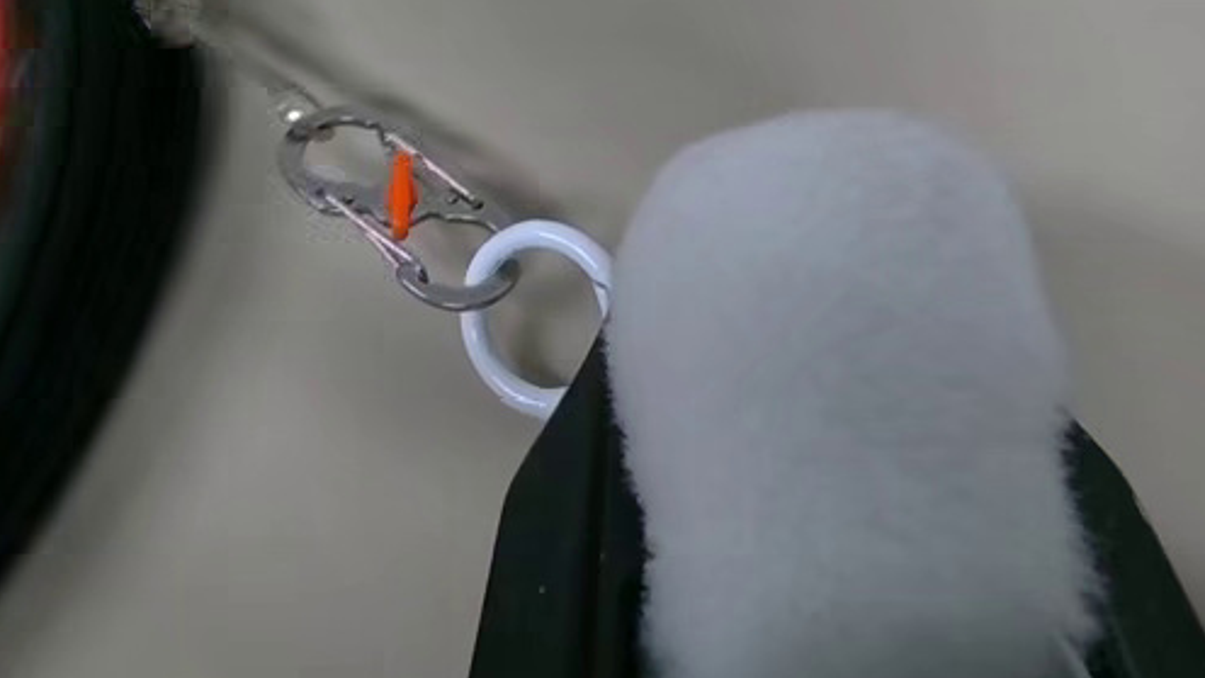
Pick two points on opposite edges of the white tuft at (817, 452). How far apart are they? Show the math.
Actual size ≈ 3.1 cm
Endpoints: (633, 476), (1065, 422)
Apparent size = √((1065 - 633)² + (476 - 422)²) = 435 px
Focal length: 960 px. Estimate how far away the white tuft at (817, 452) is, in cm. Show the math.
Depth = focal length × actual size / apparent size = 960 × 3.1 / 435 = 6.8 cm
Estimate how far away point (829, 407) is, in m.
0.06
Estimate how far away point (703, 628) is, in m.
0.06
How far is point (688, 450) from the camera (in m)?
0.07
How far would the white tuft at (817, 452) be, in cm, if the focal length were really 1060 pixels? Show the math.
Depth = focal length × actual size / apparent size = 1060 × 3.1 / 435 = 7.6 cm
